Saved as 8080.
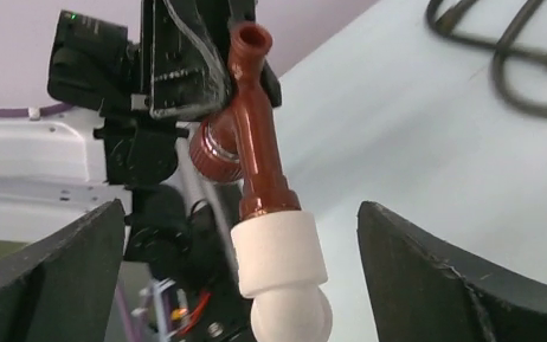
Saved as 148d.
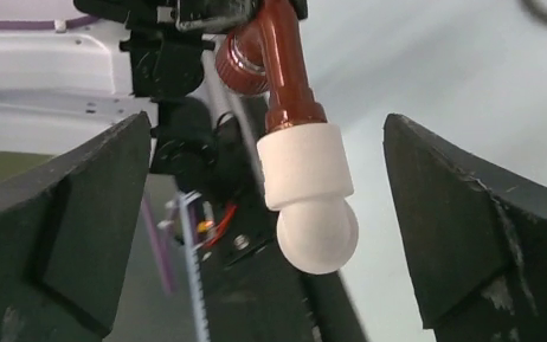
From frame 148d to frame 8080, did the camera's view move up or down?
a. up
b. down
a.
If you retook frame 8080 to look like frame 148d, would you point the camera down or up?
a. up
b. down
b.
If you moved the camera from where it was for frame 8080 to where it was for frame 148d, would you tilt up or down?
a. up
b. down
b.
